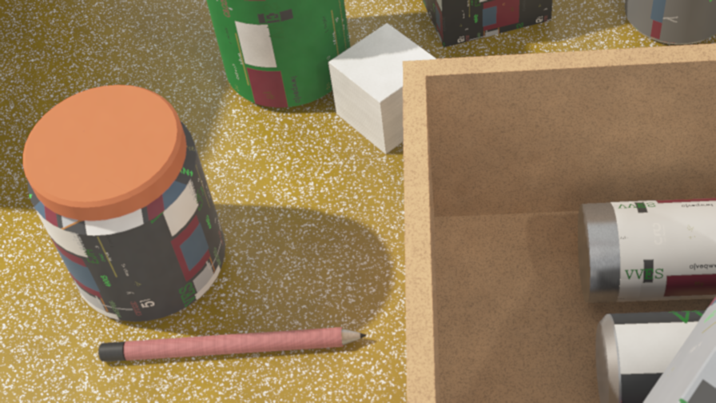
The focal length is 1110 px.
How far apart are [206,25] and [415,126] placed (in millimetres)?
282

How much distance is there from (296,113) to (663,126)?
237mm

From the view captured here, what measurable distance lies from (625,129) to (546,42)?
16.0 cm

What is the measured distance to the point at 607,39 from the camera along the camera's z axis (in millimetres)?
718

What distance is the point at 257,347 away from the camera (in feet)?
1.941

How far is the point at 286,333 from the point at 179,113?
191mm

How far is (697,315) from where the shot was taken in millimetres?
529

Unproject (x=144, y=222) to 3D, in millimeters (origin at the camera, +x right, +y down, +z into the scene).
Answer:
(-106, 11, 548)

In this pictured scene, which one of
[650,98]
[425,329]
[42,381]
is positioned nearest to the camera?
[425,329]

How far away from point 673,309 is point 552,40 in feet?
0.704

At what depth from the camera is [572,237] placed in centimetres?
62.2

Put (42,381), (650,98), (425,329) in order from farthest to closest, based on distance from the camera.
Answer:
(42,381) > (650,98) > (425,329)

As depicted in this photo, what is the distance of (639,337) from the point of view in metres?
0.520

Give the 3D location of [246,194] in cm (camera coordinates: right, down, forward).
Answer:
(-6.7, -0.4, 66.7)

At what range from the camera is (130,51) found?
2.469 feet

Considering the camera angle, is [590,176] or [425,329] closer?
[425,329]

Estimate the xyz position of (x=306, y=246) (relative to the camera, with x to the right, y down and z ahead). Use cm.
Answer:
(-3.0, 2.6, 63.9)

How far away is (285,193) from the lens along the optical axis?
66.4 centimetres

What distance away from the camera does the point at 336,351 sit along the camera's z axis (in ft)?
1.950

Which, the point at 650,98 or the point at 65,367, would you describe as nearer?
the point at 650,98

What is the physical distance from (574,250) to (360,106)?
0.153 meters

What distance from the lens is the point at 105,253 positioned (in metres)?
0.559
